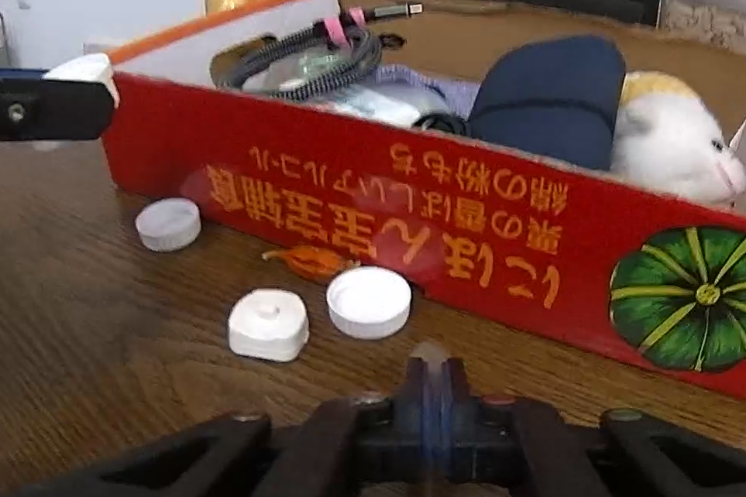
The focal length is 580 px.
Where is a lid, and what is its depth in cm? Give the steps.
Pixel: (368, 300)
Edges: (328, 303), (410, 303)
Size in pixels = 410 - 328 = 82 px
Actual size ~ 2.9 cm
Depth = focal length * actual size / size in pixels = 580 * 2.9 / 82 = 20.5 cm
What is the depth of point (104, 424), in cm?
15.9
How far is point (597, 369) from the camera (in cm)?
19.1
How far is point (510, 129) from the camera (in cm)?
22.2
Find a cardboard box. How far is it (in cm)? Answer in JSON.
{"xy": [708, 297], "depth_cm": 16.3}
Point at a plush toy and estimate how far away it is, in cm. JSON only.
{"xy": [669, 147], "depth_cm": 21.5}
